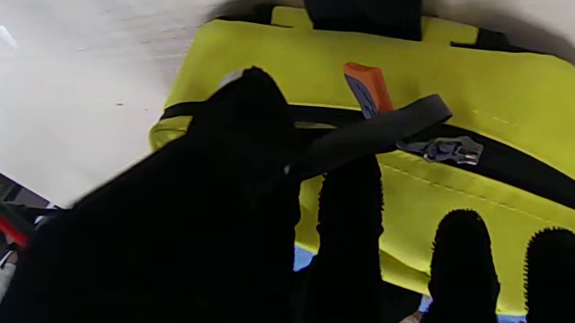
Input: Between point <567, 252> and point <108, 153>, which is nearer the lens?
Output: point <567, 252>
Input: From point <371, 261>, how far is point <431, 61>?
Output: 4.4 inches
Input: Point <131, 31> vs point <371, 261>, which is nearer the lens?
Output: point <371, 261>
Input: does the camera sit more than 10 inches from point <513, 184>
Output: no
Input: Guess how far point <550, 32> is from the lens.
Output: 7.8 inches
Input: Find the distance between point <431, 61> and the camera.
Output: 7.9 inches
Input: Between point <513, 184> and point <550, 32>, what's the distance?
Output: 3.1 inches
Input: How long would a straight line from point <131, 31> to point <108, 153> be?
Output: 12.2 inches
